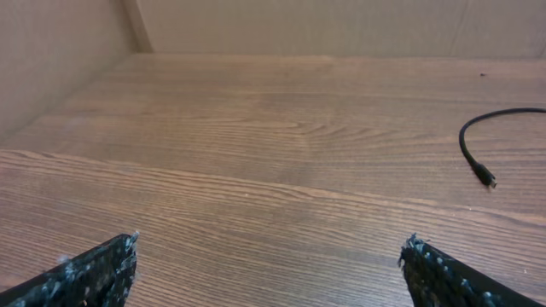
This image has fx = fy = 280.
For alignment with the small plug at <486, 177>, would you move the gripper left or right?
right
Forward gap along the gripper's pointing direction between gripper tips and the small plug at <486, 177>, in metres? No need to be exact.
0.18
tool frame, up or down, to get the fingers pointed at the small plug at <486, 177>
down
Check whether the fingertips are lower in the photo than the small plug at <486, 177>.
yes
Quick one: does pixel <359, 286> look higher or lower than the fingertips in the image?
lower
